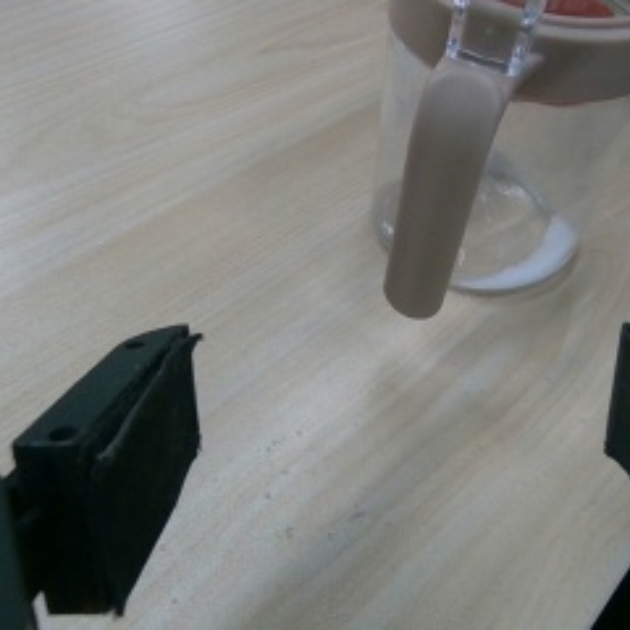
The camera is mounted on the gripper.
Query: Would a 40 millimetres slot accommodate the beige handle at (465,98) widthwise? Answer yes or no.
Result: yes
